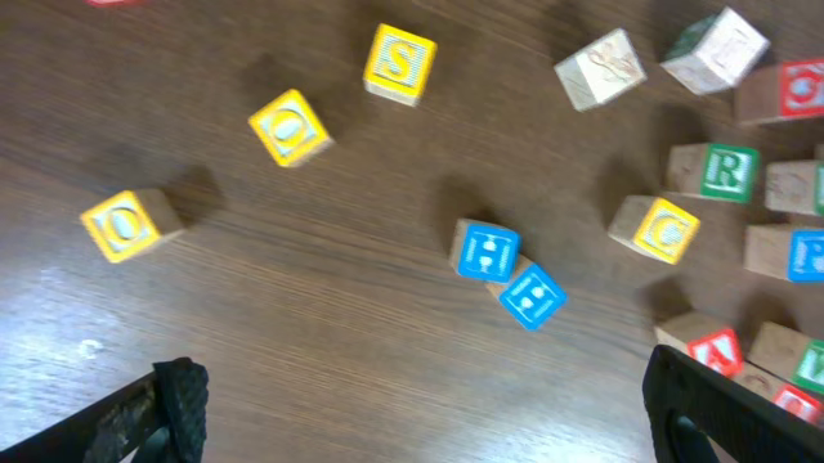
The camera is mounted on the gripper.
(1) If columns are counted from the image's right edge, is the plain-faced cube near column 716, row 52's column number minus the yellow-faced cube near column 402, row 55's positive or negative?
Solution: negative
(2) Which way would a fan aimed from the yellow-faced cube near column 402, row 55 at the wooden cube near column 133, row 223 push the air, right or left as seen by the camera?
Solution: left
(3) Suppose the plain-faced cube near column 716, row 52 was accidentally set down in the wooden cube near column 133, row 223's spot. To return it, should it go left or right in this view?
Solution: right
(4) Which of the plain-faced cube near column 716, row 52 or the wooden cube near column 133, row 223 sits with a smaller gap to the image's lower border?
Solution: the wooden cube
